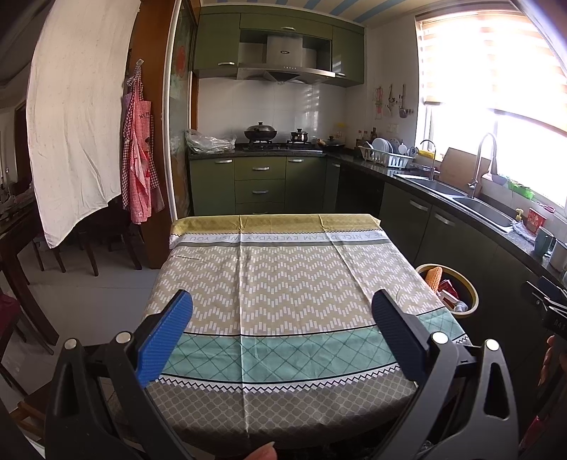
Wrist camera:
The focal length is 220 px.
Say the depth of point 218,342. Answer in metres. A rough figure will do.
0.29 metres.

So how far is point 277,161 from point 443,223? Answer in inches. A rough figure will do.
58 inches.

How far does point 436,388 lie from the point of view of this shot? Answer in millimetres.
39 millimetres.

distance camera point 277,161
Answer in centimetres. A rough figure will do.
191 centimetres.

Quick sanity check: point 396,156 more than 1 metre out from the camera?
Yes.

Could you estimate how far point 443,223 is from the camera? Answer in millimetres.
799 millimetres.

